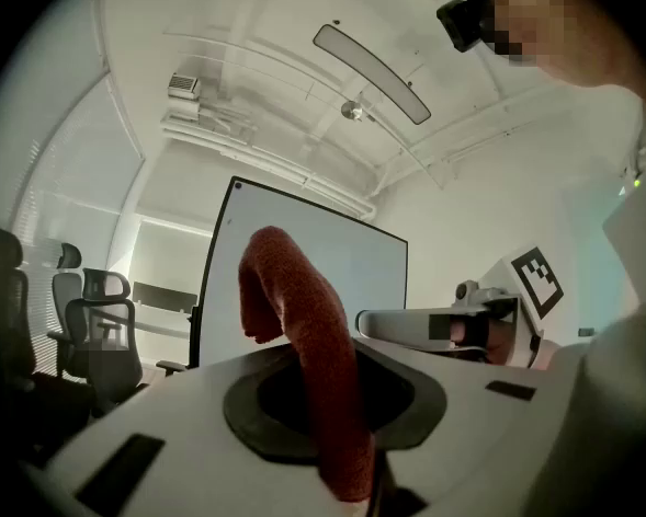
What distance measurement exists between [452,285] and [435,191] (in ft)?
4.833

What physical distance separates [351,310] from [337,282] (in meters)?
0.181

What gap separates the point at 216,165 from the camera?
188.2cm

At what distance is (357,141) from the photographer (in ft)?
7.646

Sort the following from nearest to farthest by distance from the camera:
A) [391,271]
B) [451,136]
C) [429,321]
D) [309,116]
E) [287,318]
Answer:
[287,318]
[429,321]
[391,271]
[451,136]
[309,116]

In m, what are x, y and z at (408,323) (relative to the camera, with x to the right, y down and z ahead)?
(0.067, 0.051, 0.116)

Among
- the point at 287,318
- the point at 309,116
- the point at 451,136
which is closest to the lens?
the point at 287,318

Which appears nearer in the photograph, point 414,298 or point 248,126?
point 248,126

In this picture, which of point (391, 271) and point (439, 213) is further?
point (439, 213)

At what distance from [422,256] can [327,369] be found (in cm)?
256.5

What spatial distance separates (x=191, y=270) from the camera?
1.782m

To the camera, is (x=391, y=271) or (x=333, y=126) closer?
(x=391, y=271)

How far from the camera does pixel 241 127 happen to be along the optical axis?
1819 mm

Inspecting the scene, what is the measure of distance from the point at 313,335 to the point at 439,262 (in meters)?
2.442

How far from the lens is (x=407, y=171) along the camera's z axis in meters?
2.376

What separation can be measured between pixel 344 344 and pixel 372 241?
0.989 meters

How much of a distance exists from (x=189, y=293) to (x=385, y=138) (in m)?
3.486

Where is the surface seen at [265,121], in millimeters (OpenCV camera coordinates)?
(-895, -2132, 2076)

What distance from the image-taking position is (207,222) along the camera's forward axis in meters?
1.828

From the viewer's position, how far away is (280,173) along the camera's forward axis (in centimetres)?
210.3

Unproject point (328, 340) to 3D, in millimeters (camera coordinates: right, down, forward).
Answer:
(2, 38, 72)

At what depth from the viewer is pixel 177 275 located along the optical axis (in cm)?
168.3

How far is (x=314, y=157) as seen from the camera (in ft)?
8.368
